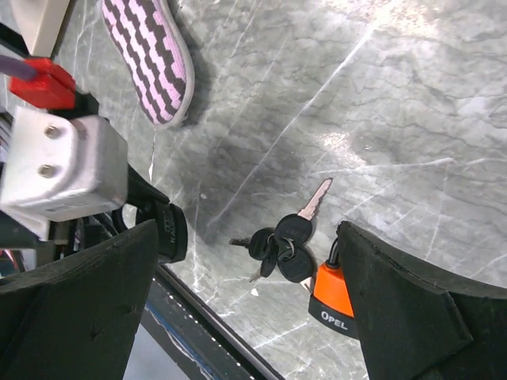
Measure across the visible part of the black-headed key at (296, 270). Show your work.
Physical span ≈ 2.8 cm
Edges: (291, 281), (307, 251)
Span in pixels = √((307 − 291)² + (281 − 251)²) = 34 px
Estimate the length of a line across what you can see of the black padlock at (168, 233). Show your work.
Physical span ≈ 6.4 cm
Edges: (150, 202), (184, 259)
Span in pixels = √((184 − 150)² + (259 − 202)²) = 66 px
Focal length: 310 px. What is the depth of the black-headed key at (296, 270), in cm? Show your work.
Distance = focal length × physical span / span in pixels = 310 × 2.8 / 34 = 25.5 cm
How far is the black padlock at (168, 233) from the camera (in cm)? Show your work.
Distance = focal length × physical span / span in pixels = 310 × 6.4 / 66 = 30.1 cm
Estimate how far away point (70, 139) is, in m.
0.13
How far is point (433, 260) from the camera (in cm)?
19.1
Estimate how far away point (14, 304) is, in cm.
6.2
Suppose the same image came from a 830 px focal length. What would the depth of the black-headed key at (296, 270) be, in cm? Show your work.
Distance = focal length × physical span / span in pixels = 830 × 2.8 / 34 = 68.4 cm
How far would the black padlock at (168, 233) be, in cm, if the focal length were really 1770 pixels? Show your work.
Distance = focal length × physical span / span in pixels = 1770 × 6.4 / 66 = 171.6 cm
